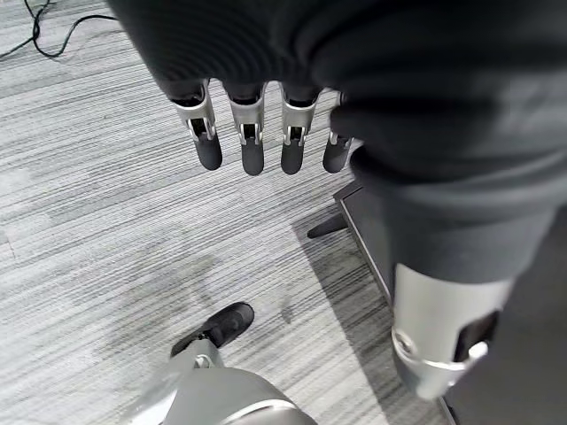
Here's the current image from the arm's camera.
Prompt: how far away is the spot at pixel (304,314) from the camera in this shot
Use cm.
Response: 63.0 cm

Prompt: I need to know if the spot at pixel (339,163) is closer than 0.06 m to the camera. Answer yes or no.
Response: No

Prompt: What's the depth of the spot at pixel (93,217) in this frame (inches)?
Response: 22.0 in

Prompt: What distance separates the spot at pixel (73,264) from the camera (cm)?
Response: 53.2 cm

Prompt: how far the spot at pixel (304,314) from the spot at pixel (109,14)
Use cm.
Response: 84.7 cm

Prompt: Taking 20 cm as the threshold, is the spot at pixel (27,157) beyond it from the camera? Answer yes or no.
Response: Yes

